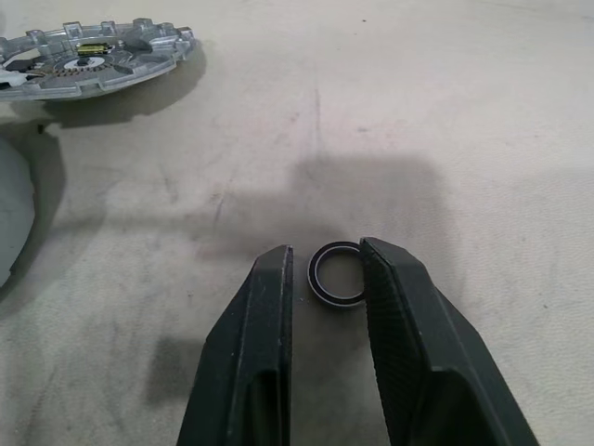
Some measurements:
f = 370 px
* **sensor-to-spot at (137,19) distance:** 6.4 inches
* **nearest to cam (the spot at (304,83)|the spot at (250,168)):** the spot at (250,168)
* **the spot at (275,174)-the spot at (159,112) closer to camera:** the spot at (275,174)
